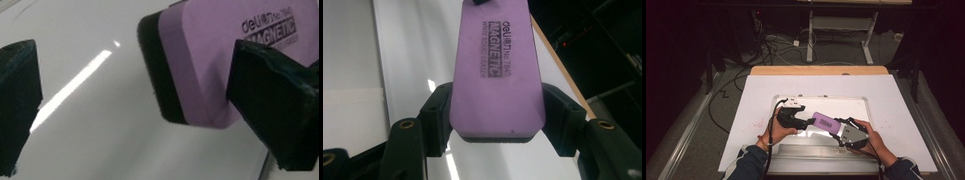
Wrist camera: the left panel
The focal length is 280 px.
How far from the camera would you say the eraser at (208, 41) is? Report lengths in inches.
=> 4.1 inches
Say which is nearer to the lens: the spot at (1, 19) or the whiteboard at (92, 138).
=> The whiteboard at (92, 138)
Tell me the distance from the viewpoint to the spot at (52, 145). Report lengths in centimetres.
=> 17.1 centimetres
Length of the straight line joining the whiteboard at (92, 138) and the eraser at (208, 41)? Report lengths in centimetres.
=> 11.0 centimetres
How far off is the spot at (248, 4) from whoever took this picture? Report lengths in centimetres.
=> 12.4 centimetres
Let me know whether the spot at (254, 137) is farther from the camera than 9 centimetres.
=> Yes
